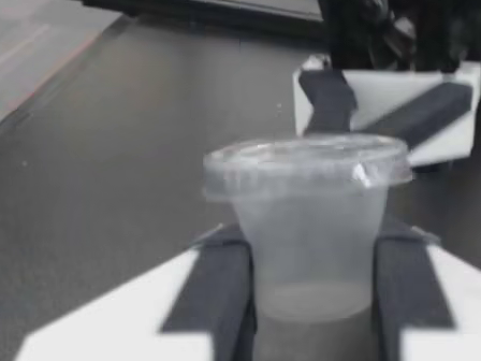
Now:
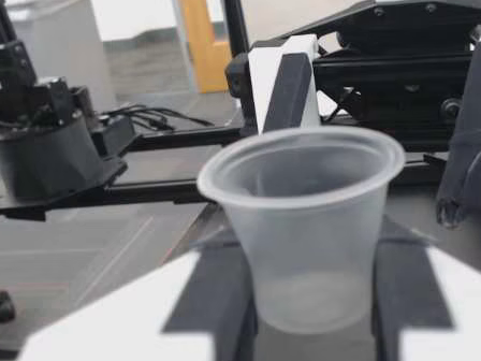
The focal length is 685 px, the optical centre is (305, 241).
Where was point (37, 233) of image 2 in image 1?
out of view
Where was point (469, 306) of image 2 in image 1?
on the gripper
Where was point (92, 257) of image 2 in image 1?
out of view
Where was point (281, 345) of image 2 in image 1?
[187, 188]
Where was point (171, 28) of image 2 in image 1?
out of view
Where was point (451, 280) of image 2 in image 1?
on the gripper
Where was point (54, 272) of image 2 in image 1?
out of view
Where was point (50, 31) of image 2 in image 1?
out of view
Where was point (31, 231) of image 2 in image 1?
out of view
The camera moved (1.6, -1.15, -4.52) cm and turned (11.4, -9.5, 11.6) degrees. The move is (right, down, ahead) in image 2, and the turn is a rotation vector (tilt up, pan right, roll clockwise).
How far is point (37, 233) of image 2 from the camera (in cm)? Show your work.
Same point in image 1: out of view, so can't triangulate
Depth ≈ 256.9 cm
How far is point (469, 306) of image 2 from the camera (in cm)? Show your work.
Same point in image 1: it moves with the camera, so can't triangulate
Depth ≈ 7.8 cm
